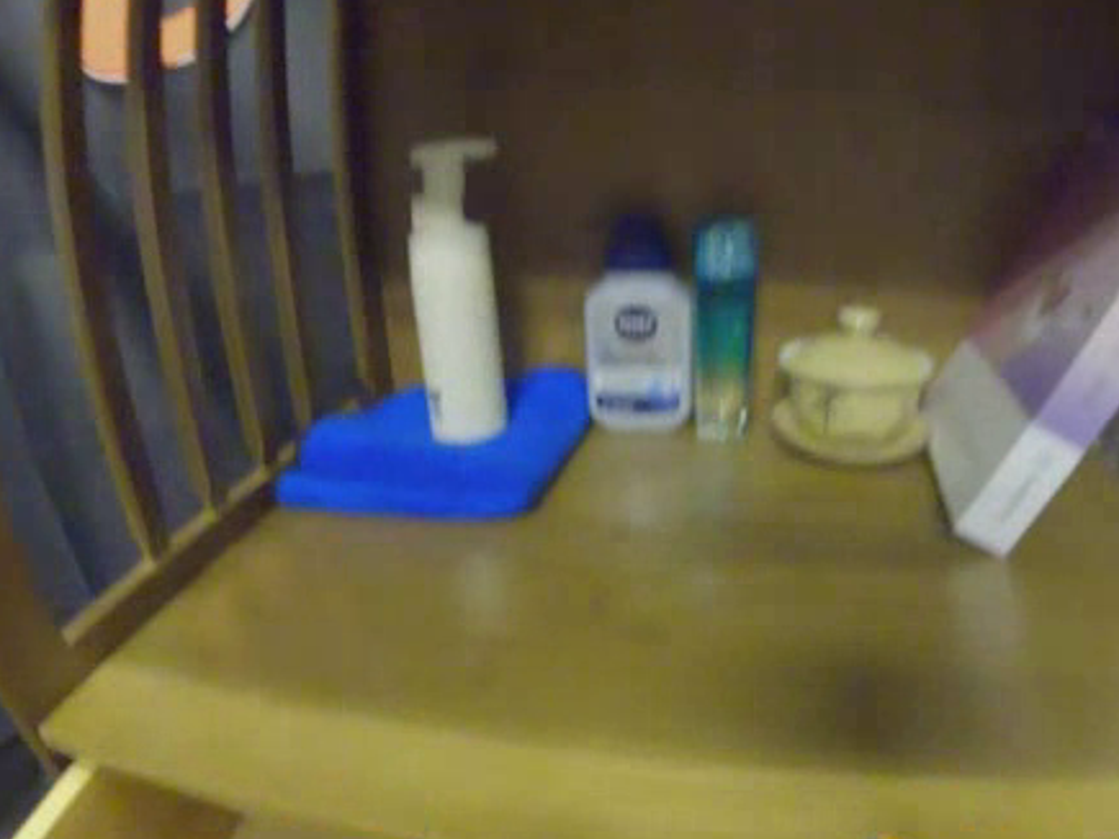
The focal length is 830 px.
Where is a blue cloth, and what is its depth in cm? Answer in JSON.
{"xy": [374, 461], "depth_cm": 39.5}
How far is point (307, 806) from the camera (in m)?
0.224
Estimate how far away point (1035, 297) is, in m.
0.371
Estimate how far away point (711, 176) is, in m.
0.417
